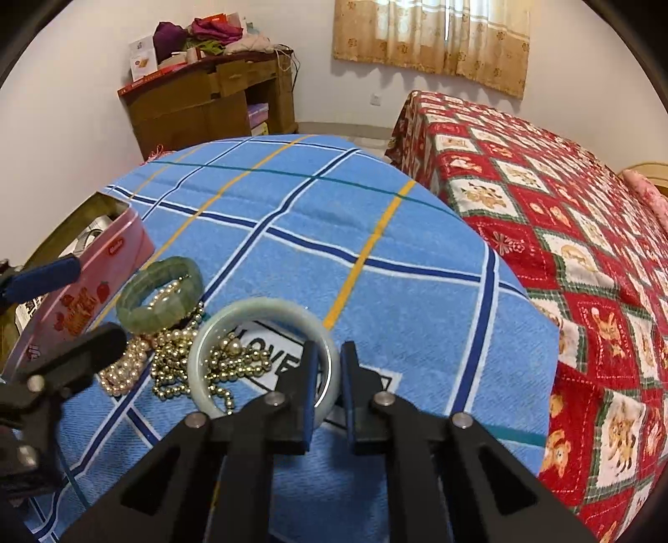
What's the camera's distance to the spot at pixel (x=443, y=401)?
approximately 9.0 centimeters
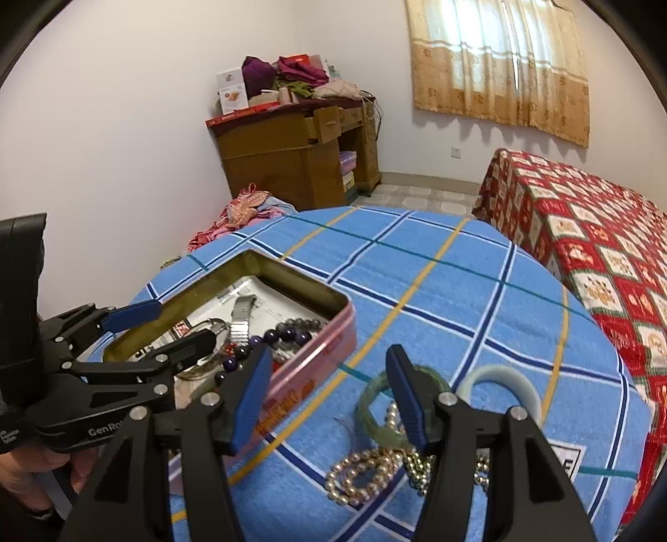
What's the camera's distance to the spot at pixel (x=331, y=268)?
approximately 28.2 centimeters
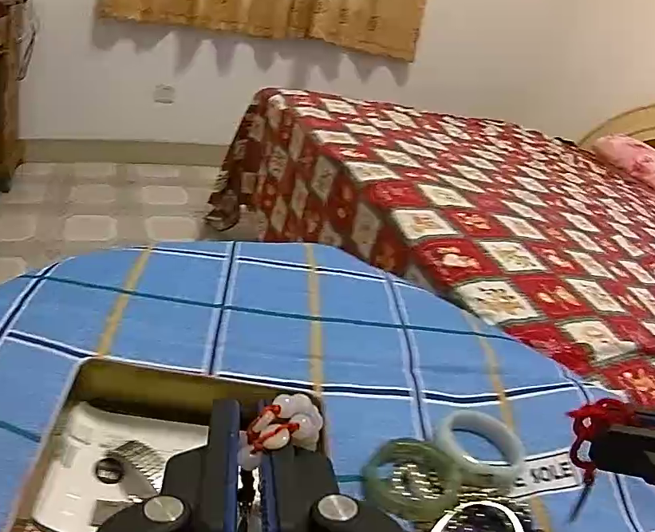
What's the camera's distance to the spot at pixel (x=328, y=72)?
approximately 227.8 centimeters
